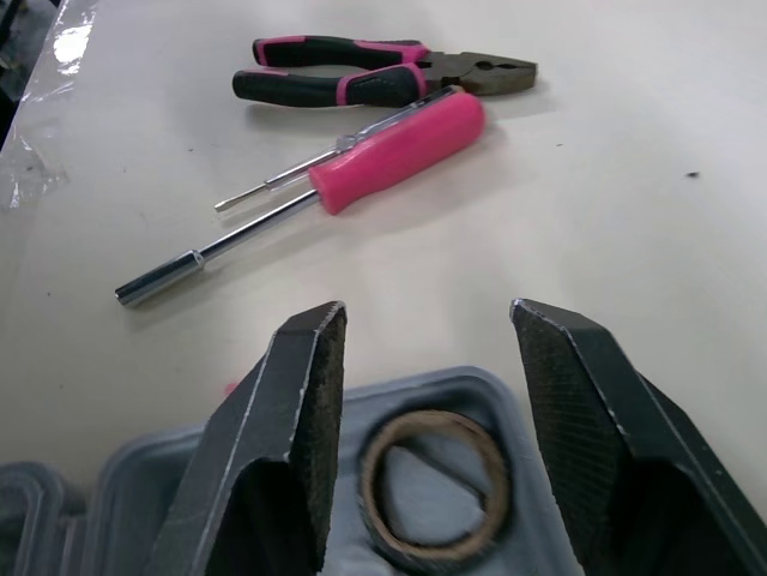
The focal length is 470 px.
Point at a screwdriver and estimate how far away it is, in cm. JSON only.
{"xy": [438, 126], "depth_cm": 19.8}
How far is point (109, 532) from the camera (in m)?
0.124
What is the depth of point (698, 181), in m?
0.201
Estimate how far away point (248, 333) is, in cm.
17.4
